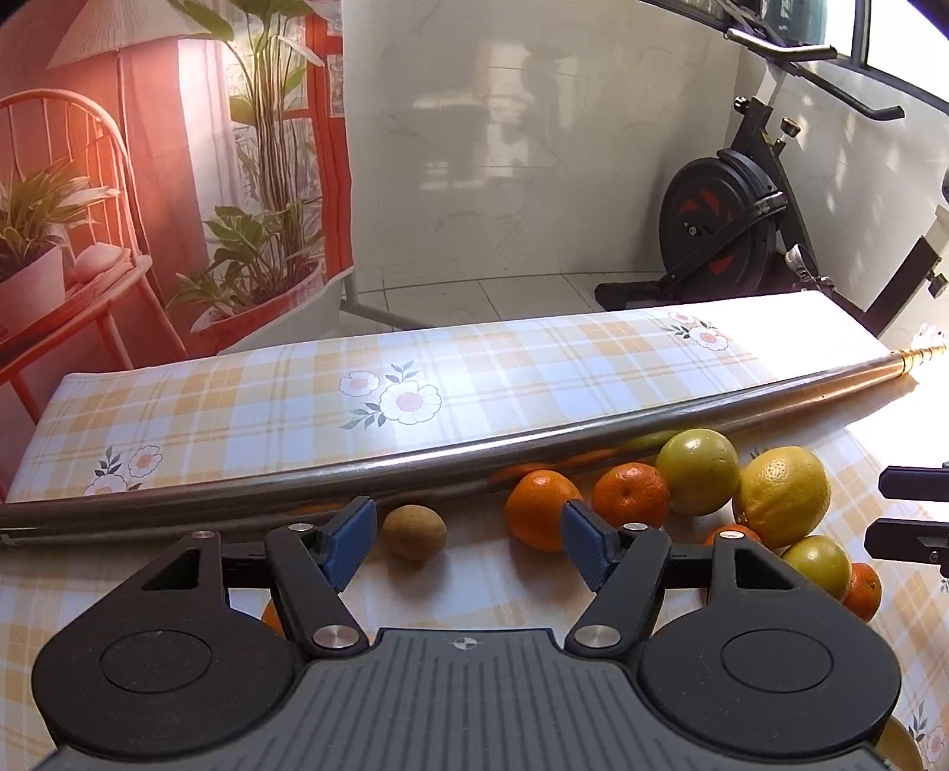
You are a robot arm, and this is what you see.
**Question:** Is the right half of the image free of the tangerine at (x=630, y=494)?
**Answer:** no

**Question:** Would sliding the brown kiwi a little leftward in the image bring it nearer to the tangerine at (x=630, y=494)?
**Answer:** no

